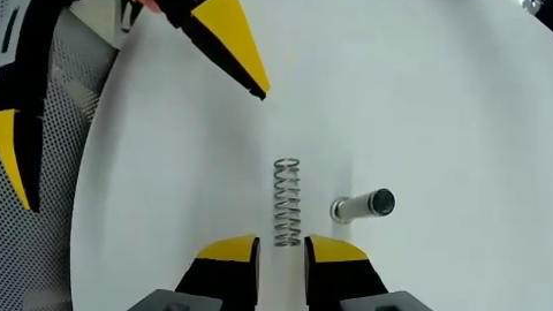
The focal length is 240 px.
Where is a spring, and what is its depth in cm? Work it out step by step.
Position in the image: (287, 194)
Edge pixels: (287, 158), (287, 247)
Size in pixels = 247 - 158 = 89 px
Physical size ~ 5.5 cm
Depth = focal length * physical size / size in pixels = 240 * 5.5 / 89 = 14.8 cm
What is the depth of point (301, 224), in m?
0.138
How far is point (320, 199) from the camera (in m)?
0.144
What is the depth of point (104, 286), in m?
0.115
